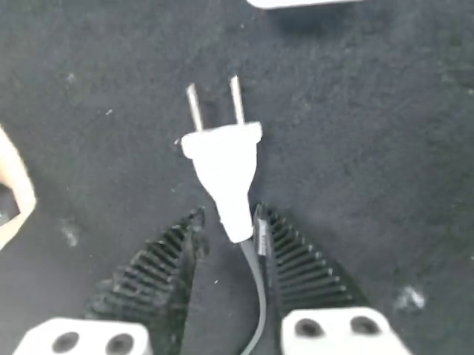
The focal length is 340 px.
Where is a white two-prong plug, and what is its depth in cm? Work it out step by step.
Pixel: (223, 155)
Endpoints: (185, 155), (256, 161)
Apparent size = √((256 − 185)² + (161 − 155)²) = 71 px
Real size ≈ 2.4 cm
Depth = focal length × real size ÷ apparent size = 340 × 2.4 ÷ 71 = 11.5 cm
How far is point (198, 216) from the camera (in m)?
0.125
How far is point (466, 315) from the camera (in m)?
0.127
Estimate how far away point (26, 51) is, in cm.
11.4
